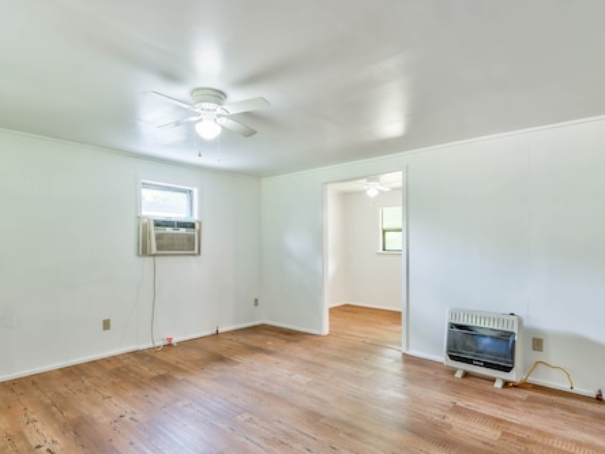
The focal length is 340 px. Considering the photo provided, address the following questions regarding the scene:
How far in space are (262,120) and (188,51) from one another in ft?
3.71

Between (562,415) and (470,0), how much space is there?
9.76ft

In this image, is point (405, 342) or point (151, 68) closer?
point (151, 68)

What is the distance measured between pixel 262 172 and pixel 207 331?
251 cm

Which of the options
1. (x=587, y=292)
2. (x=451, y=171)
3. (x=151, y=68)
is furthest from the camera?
(x=451, y=171)

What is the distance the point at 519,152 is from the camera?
3.59 metres

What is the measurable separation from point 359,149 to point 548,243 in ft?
6.70

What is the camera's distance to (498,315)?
341 cm

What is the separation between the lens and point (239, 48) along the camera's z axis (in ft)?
6.27

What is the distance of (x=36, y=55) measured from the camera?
1.86 m

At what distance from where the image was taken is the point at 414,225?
4.20m

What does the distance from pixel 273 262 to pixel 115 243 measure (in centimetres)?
243

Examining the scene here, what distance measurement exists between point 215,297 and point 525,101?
415cm

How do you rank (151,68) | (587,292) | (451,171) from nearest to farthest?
(151,68)
(587,292)
(451,171)

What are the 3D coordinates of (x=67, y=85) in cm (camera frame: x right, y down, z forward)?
(-161, -96, 222)

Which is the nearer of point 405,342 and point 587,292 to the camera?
point 587,292

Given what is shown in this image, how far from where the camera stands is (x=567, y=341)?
329 cm

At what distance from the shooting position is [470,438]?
239cm

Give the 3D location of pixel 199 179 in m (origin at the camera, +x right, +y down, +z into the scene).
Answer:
(-1.49, -0.67, 4.79)

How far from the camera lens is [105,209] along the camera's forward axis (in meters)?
3.80

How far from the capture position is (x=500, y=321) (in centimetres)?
338

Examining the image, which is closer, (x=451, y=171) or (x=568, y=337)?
(x=568, y=337)

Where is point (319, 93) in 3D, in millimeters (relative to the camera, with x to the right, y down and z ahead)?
(101, -945, 2516)
